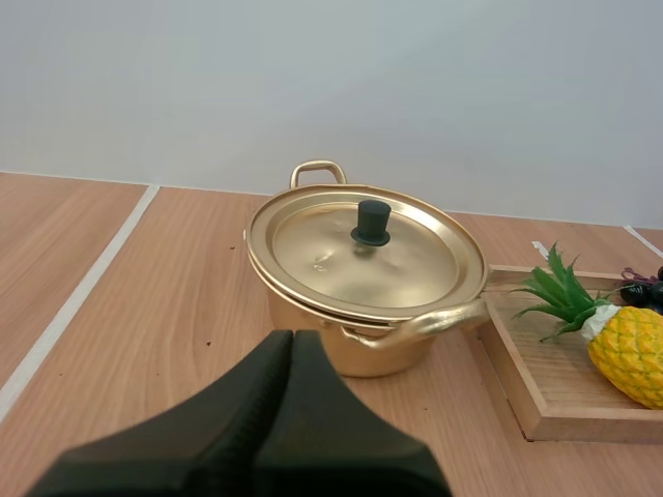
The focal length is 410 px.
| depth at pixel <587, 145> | 47.6 cm |
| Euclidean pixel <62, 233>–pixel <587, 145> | 57.3 cm |
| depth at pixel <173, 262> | 35.9 cm |
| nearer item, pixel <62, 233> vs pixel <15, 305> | pixel <15, 305> |
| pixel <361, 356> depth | 25.4 cm |
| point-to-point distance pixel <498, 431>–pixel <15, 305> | 34.9 cm |
